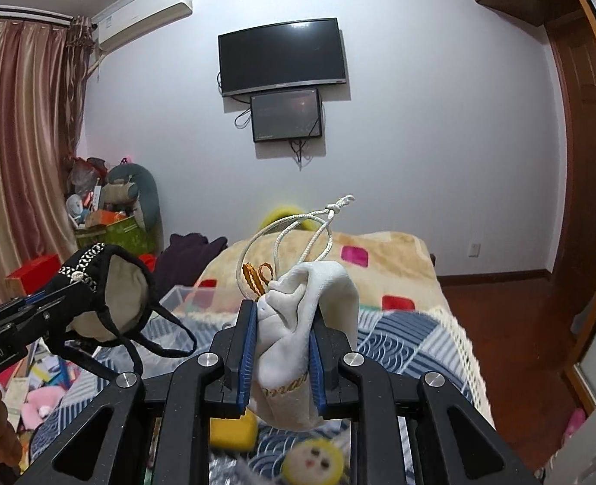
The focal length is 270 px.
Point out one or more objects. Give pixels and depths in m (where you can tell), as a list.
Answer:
- round yellow face toy [315, 461]: 0.152 m
- pouch [112, 295]: 0.163 m
- yellow sponge [233, 431]: 0.188 m
- blue patterned cover [405, 338]: 0.289 m
- white drawstring bag [306, 330]: 0.101 m
- clear plastic bin [185, 297]

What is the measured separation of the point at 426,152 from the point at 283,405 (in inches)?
64.51

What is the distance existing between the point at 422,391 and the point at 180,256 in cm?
90.2

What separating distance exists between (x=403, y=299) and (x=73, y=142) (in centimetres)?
240.3

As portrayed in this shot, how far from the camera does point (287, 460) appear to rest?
0.159 m

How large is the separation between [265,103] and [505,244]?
1.875 m

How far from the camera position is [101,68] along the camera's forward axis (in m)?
1.381

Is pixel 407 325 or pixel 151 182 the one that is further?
pixel 151 182

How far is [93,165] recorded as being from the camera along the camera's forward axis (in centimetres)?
149.6

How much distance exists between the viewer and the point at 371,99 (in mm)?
1348

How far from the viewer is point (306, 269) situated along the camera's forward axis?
0.114 m

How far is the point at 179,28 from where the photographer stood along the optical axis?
4.164ft

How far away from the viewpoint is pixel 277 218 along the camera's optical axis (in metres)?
1.627

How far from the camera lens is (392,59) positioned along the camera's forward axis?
124.2 centimetres

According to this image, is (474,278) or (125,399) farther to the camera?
(474,278)

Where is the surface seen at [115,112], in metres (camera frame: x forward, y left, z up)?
(1.511, 1.372, 1.014)

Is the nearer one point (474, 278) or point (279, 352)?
point (279, 352)

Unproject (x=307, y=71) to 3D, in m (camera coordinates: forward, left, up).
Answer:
(1.278, -0.071, 0.959)
